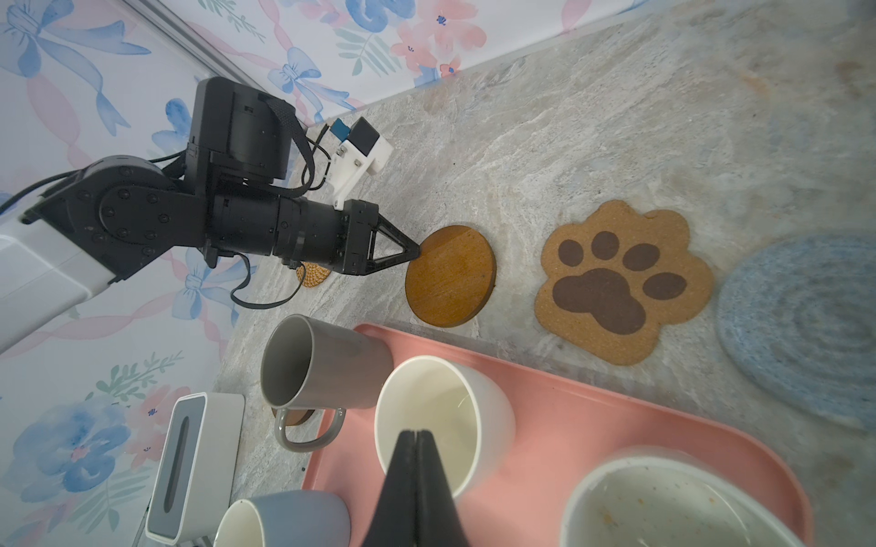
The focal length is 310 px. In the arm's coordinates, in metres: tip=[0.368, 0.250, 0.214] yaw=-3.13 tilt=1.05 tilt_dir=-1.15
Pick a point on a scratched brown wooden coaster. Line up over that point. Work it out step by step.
Scratched brown wooden coaster: at (451, 276)
Spot straight below the gripper: (556, 438)
Offset right in the image ≈ -0.075 m
Offset up in the image ≈ 0.147 m
Image right, in the arm's axes = (cos(yaw), sin(yaw)) = (cos(-3.13), sin(-3.13)) = (-1.000, -0.012)
Image up, in the arm's axes = (-sin(yaw), cos(yaw)) = (0.012, -1.000)
Move = offset right × image right + offset up × image up = -0.075 × (-1.000, -0.012) + 0.147 × (0.012, -1.000) = (0.077, -0.146) m
Target = tip + move = (0.368, 0.250) + (0.077, -0.146) = (0.445, 0.104) m
Length of the move = √(0.077² + (-0.146)²) = 0.165 m
Already lined up (within 0.02 m)? 0.165 ≥ 0.02, so no
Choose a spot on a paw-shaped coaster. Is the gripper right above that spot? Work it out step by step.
Paw-shaped coaster: at (628, 281)
Spot straight below the gripper: (556, 438)
Offset right in the image ≈ 0.075 m
Offset up in the image ≈ 0.102 m
Image right, in the arm's axes = (cos(yaw), sin(yaw)) = (cos(-3.13), sin(-3.13)) = (-1.000, -0.012)
Image up, in the arm's axes = (-sin(yaw), cos(yaw)) = (0.012, -1.000)
Move = offset right × image right + offset up × image up = 0.075 × (-1.000, -0.012) + 0.102 × (0.012, -1.000) = (-0.074, -0.103) m
Target = tip + move = (0.368, 0.250) + (-0.074, -0.103) = (0.294, 0.147) m
Length of the move = √((-0.074)² + (-0.103)²) = 0.127 m
Lined up (within 0.02 m)? 0.127 ≥ 0.02, so no
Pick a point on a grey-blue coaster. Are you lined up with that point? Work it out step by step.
Grey-blue coaster: at (774, 310)
Spot straight below the gripper: (556, 438)
Offset right in the image ≈ 0.143 m
Offset up in the image ≈ 0.066 m
Image right, in the arm's axes = (cos(yaw), sin(yaw)) = (cos(-3.13), sin(-3.13)) = (-1.000, -0.012)
Image up, in the arm's axes = (-sin(yaw), cos(yaw)) = (0.012, -1.000)
Move = offset right × image right + offset up × image up = 0.143 × (-1.000, -0.012) + 0.066 × (0.012, -1.000) = (-0.142, -0.068) m
Target = tip + move = (0.368, 0.250) + (-0.142, -0.068) = (0.226, 0.182) m
Length of the move = √((-0.142)² + (-0.068)²) = 0.157 m
Lined up (within 0.02 m)? 0.157 ≥ 0.02, so no
